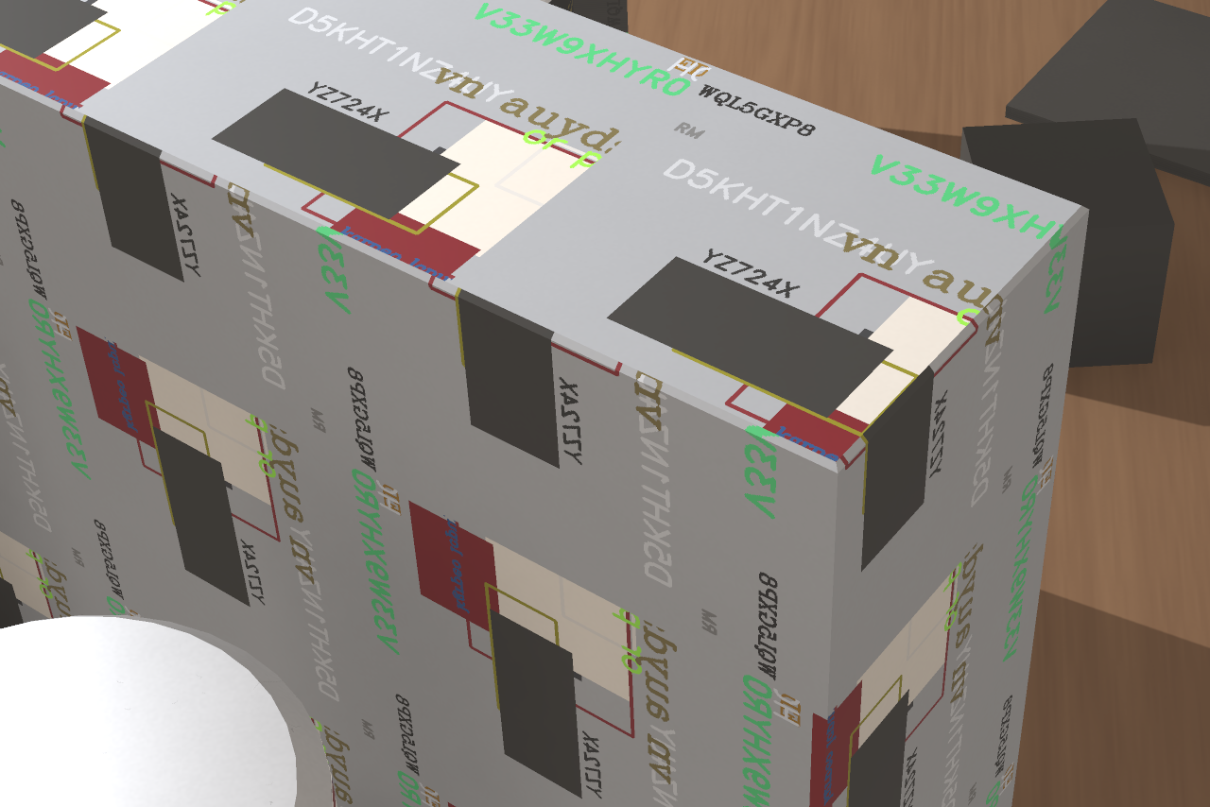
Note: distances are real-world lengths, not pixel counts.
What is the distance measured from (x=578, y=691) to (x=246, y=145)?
0.299ft

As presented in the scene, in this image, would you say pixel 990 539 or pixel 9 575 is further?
pixel 9 575

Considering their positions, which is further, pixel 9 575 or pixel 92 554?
pixel 9 575

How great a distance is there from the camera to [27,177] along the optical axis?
347 millimetres

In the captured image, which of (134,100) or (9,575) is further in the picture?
(9,575)

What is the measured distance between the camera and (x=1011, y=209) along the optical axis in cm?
30.5

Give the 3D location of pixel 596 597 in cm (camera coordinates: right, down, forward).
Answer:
(-0.1, 2.7, 31.6)

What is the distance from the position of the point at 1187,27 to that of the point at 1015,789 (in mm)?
261

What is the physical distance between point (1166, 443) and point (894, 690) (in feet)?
0.657

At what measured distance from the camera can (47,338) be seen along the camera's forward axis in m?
0.373

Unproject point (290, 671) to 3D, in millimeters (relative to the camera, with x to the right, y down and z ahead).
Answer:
(-53, 45, 387)

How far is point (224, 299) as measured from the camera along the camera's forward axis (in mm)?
332

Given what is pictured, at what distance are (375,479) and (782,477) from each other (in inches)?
3.15

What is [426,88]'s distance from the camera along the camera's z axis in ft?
1.085

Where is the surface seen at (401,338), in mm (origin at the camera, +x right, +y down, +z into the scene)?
(-27, -9, 310)

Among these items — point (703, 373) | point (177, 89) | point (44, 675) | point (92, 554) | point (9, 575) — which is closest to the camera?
point (703, 373)

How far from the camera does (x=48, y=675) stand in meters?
0.312

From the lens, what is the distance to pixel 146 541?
0.393m

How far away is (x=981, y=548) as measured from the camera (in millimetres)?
324

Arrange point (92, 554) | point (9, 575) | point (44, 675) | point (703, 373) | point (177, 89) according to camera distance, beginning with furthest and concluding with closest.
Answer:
point (9, 575)
point (92, 554)
point (177, 89)
point (44, 675)
point (703, 373)

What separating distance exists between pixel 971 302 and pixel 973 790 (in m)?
0.107

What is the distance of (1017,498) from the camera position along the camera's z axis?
1.076ft
